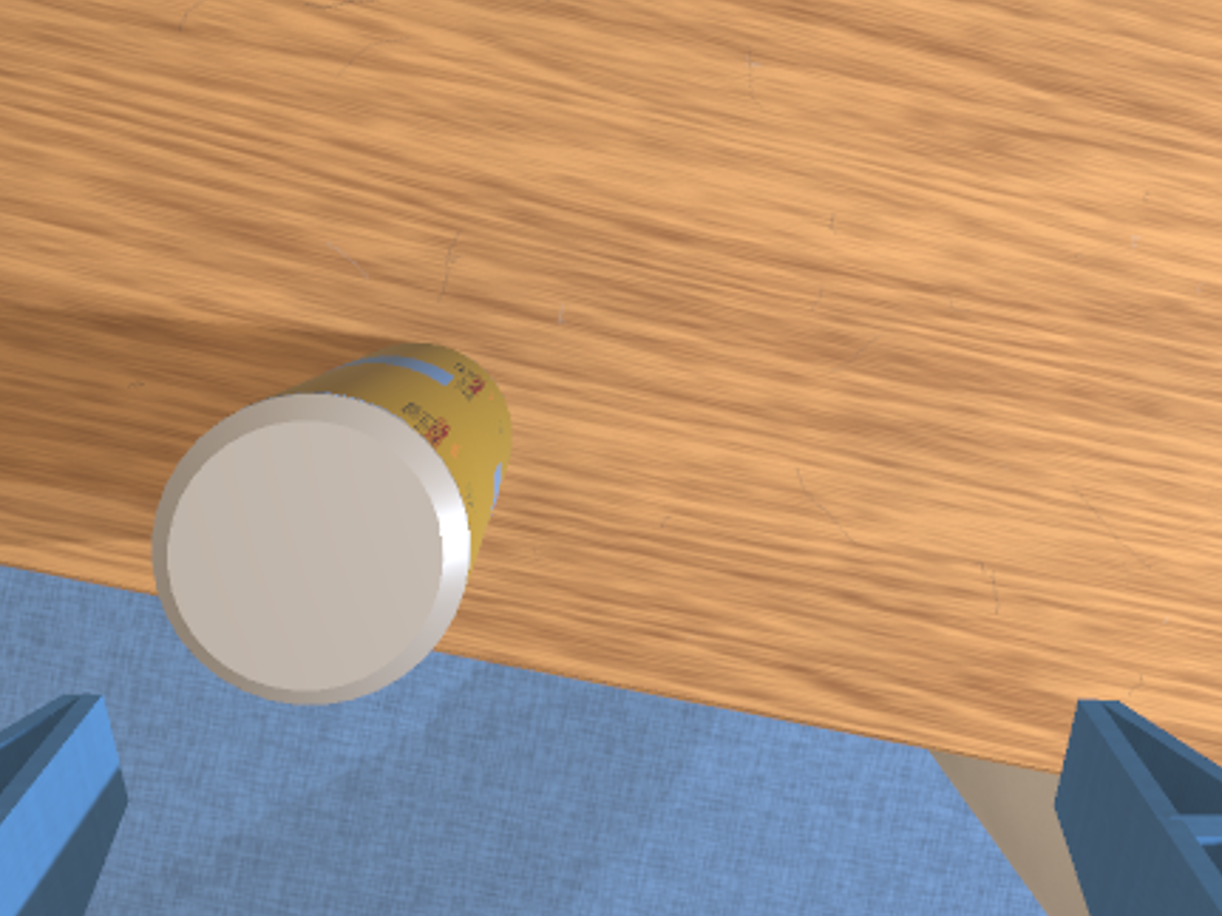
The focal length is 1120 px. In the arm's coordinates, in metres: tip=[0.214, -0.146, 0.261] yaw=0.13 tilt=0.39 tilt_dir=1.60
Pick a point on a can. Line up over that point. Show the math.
Can: pixel (333, 523)
Where the gripper would land: (581, 407)
Error right in the image ≈ -0.042 m
Error up in the image ≈ -0.003 m
Image right, in the arm's axes = (cos(yaw), sin(yaw)) = (cos(0.13), sin(0.13)) = (0.992, 0.130)
Image up, in the arm's axes = (-sin(yaw), cos(yaw)) = (-0.130, 0.992)
Move = error right × image right + error up × image up = -0.042 × (0.992, 0.130) + (-0.003) × (-0.130, 0.992) = (-0.041, -0.008) m
Target = tip + move = (0.214, -0.146) + (-0.041, -0.008) = (0.173, -0.154) m
Distance to move = √((-0.041)² + (-0.008)²) = 0.042 m
Lined up before moving (within 0.02 m)? 0.042 ≥ 0.02, so no
